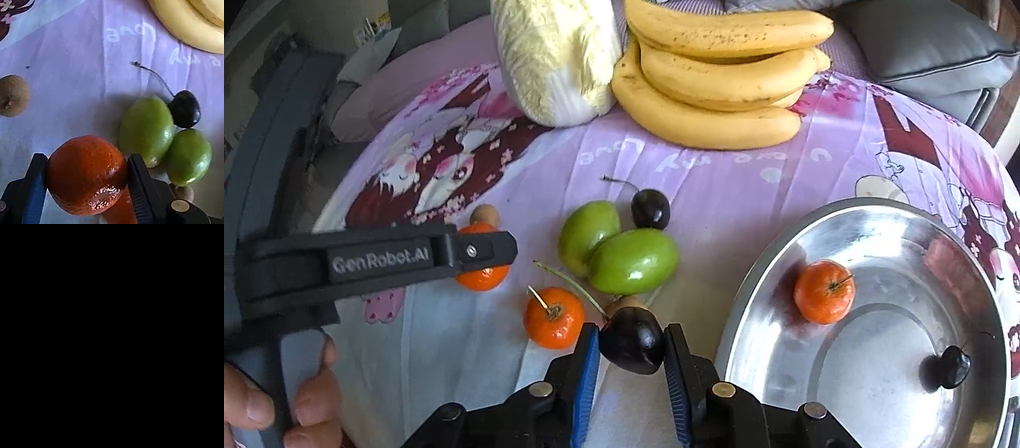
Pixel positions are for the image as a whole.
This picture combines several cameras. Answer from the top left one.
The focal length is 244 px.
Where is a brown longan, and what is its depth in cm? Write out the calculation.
Pixel: (10, 95)
Opposite edges: (10, 75), (10, 117)
Size in the image = 117 − 75 = 42 px
Physical size ≈ 2.7 cm
Depth = focal length × physical size ÷ size in the image = 244 × 2.7 ÷ 42 = 15.7 cm
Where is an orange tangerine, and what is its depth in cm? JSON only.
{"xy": [82, 167], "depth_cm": 10.5}
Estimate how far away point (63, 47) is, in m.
0.187
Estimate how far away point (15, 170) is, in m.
0.149
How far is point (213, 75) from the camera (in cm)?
23.2
